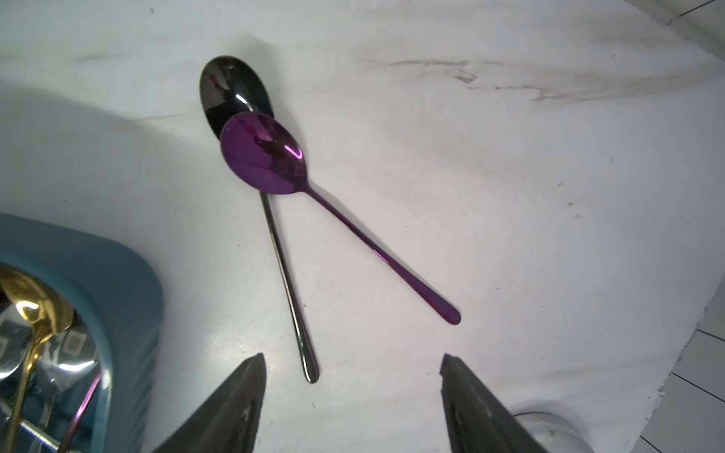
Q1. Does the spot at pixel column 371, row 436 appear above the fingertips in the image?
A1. no

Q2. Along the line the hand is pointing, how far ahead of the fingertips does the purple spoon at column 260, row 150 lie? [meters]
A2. 0.086 m

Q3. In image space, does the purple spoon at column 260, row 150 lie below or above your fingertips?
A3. above

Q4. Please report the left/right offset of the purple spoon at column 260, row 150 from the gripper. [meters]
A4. left by 0.054 m

